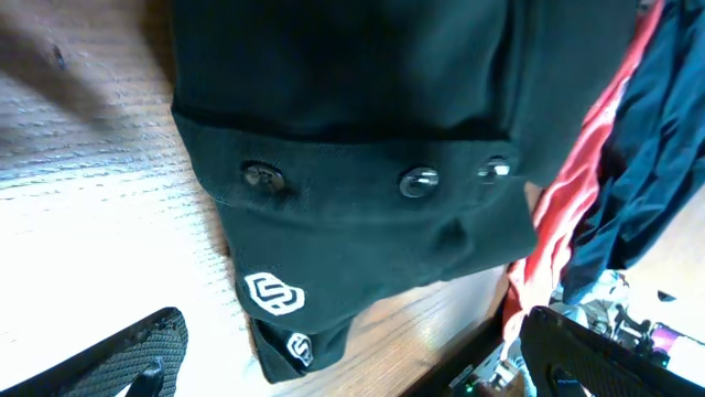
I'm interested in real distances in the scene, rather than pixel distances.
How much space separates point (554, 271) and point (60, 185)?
1.896 feet

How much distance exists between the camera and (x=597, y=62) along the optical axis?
15.1 cm

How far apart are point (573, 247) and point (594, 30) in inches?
17.97

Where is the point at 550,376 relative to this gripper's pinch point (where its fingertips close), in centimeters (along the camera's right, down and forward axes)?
(4.7, 0.8, -1.2)

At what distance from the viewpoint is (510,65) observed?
127 millimetres

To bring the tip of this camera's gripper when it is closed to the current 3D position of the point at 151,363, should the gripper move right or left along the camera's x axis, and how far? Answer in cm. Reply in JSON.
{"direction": "left", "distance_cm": 4.5}

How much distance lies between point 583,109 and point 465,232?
74 millimetres

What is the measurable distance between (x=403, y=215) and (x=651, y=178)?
1.718 feet

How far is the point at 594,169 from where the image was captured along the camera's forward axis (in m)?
0.43

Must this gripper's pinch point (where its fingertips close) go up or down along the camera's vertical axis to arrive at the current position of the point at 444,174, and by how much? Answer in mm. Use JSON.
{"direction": "up", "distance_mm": 41}

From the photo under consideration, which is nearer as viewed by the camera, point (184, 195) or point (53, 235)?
point (53, 235)

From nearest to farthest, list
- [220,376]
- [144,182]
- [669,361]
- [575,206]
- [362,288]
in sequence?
[144,182] → [362,288] → [220,376] → [575,206] → [669,361]

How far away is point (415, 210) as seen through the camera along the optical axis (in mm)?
114

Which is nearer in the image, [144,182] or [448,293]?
[144,182]

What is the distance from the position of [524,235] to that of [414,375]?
0.24 metres

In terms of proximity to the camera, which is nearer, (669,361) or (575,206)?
(575,206)

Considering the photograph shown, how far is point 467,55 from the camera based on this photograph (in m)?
0.11

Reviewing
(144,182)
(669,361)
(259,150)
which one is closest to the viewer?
(259,150)

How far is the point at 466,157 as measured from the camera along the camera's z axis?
11.5 cm

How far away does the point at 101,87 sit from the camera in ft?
0.36

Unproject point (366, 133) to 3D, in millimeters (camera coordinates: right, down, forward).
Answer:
(3, -19, 103)

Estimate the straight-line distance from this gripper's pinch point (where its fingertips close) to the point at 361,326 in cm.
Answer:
18.5

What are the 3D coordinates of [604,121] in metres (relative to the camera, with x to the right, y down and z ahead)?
(0.298, -0.092, 0.424)

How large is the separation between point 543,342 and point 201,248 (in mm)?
133

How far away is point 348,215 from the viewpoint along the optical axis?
0.365 feet

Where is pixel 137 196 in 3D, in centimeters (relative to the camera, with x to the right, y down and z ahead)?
(-8.0, -0.1, 13.0)

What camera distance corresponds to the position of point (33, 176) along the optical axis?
4.25 inches
